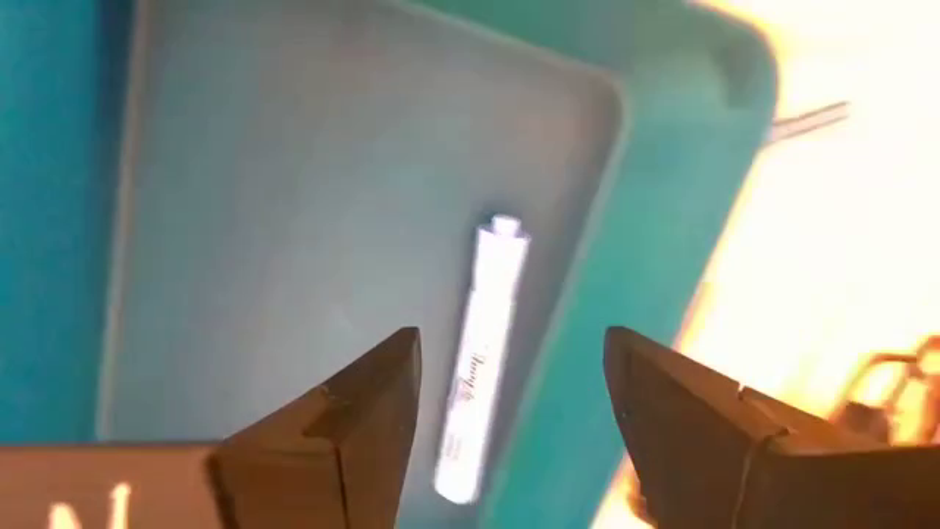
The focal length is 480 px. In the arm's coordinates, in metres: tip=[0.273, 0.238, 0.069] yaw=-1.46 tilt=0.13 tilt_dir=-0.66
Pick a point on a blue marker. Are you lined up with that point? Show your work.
Blue marker: pixel (478, 353)
Going straight down, the gripper lands at: (482, 264)
Offset right in the picture ≈ -0.002 m
Offset up in the picture ≈ -0.039 m
Picture right, in the arm's axes = (cos(yaw), sin(yaw)) = (cos(-1.46), sin(-1.46)) = (0.111, -0.994)
Picture up, in the arm's axes = (-sin(yaw), cos(yaw)) = (0.994, 0.111)
Move = offset right × picture right + offset up × picture up = -0.002 × (0.111, -0.994) + (-0.039) × (0.994, 0.111) = (-0.039, -0.002) m
Goal = tip + move = (0.273, 0.238) + (-0.039, -0.002) = (0.234, 0.236) m
Distance to move = √((-0.039)² + (-0.002)²) = 0.039 m
Lined up (within 0.02 m)? 0.039 ≥ 0.02, so no
